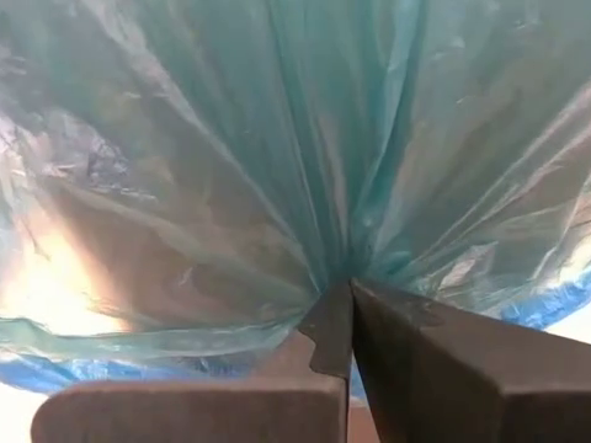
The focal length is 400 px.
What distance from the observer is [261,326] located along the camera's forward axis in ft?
0.42

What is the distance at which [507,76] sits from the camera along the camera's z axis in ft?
0.35

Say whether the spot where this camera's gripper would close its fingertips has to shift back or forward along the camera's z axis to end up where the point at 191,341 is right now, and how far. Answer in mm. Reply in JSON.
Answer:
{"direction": "forward", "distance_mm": 21}

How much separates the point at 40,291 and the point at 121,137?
60mm

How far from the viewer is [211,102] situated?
10.6 cm

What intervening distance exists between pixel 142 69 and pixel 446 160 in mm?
85

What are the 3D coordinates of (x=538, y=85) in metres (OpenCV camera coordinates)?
(0.067, -0.038, 0.107)

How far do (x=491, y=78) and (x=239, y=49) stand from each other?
0.07 m

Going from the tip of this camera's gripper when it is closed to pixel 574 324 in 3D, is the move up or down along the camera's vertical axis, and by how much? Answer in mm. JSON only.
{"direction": "down", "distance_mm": 49}

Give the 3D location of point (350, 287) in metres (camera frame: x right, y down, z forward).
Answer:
(0.013, 0.016, 0.097)

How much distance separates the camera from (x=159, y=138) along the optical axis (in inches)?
4.32

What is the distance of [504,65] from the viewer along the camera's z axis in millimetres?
105

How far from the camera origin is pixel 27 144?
112 mm

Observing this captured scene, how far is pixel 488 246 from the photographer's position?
0.12 m

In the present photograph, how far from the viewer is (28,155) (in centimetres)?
11.3

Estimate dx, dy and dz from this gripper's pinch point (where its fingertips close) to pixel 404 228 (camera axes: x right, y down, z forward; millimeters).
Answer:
(17, -17, 5)

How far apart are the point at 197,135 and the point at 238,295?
0.164ft

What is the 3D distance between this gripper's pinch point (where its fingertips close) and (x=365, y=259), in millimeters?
12

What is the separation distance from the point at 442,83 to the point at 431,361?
0.08 meters

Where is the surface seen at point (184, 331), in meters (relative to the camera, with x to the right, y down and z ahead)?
(-0.036, 0.036, 0.130)

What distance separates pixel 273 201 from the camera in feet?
0.37

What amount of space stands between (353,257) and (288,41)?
61mm
